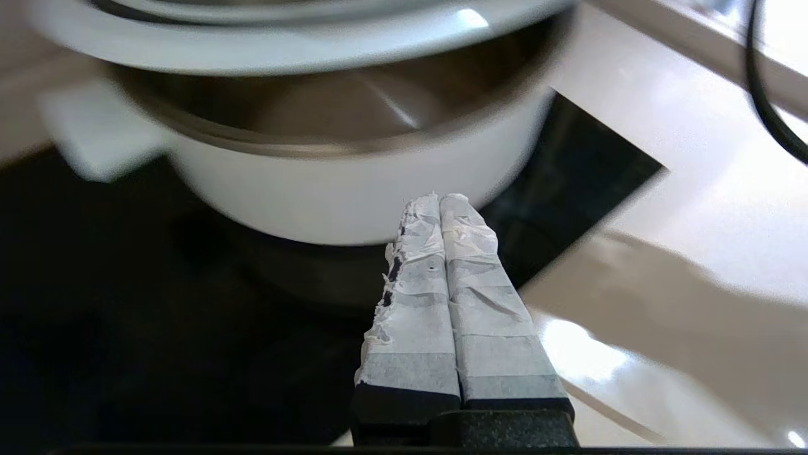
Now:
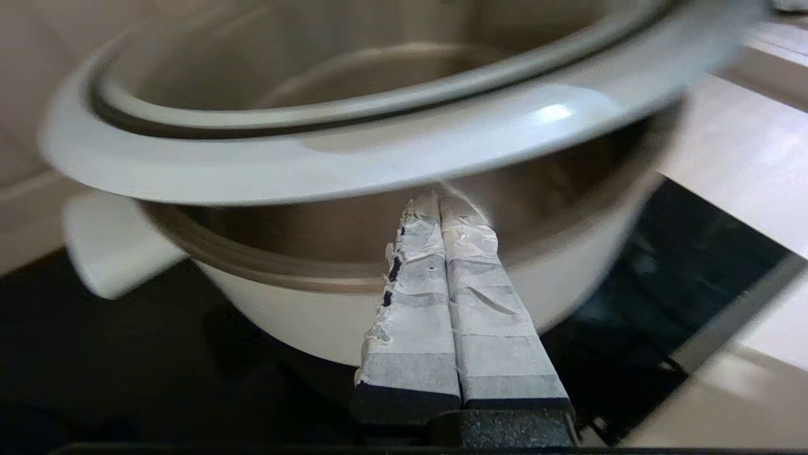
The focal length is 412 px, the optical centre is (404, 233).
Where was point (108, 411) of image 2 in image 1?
[98, 286]
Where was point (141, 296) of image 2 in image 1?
[115, 196]
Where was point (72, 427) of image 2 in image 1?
[67, 299]
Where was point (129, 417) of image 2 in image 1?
[118, 290]
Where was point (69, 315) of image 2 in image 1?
[45, 213]
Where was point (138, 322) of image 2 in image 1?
[115, 217]
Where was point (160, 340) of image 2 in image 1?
[139, 231]
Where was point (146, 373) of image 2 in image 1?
[129, 257]
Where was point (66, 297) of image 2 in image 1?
[38, 198]
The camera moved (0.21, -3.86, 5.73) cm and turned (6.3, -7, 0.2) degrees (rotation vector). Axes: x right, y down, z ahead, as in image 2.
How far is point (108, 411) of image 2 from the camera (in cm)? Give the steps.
In image 1: (98, 286)
Lens distortion: small
Without the rotation = (98, 286) rotated by (-6.3, 7, -0.2) degrees = (165, 328)
Shift in y = 328 - 411 = -83 px
Pixels from centre = 328 - 233 = 95 px
Depth = (focal length * move down - pixels from centre * move ahead) / shift = (412 * (-3.86) - 95 * 5.73) / (-83) = (-1590.32 - 544.35) / (-83) = -2134.67 / (-83) = 25.7 cm
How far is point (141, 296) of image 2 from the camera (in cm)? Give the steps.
In image 1: (115, 196)
Lens distortion: small
Without the rotation = (115, 196) rotated by (-6.3, 7, -0.2) degrees = (185, 243)
Shift in y = 243 - 296 = -53 px
Pixels from centre = 243 - 233 = 10 px
Depth = (focal length * move down - pixels from centre * move ahead) / shift = (412 * (-3.86) - 10 * 5.73) / (-53) = (-1590.32 - 57.3) / (-53) = -1647.62 / (-53) = 31.1 cm
